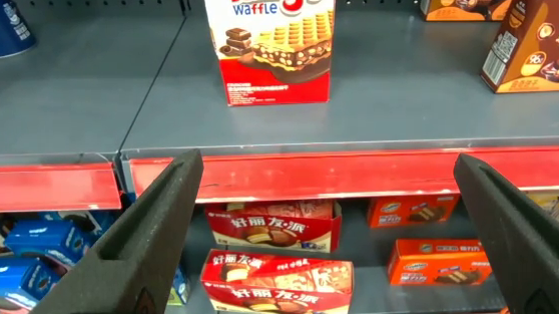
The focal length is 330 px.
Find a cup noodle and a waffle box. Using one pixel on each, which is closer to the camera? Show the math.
Cup noodle: at (297, 225), depth ~ 57.9 cm
Waffle box: at (267, 285), depth ~ 48.2 cm
Comparison: 48.2 < 57.9
Closer: waffle box
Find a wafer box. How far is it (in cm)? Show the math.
Position in the image: (270, 25)
Edges: (214, 48), (332, 48)
Size in pixels = 332 - 214 = 118 px
Real size ~ 9.2 cm
Depth = focal length * real size / size in pixels = 330 * 9.2 / 118 = 25.7 cm
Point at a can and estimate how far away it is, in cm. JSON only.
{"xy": [12, 40], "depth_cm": 34.7}
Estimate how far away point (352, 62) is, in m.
0.354
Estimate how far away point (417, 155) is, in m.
0.265
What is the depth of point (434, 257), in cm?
54.0
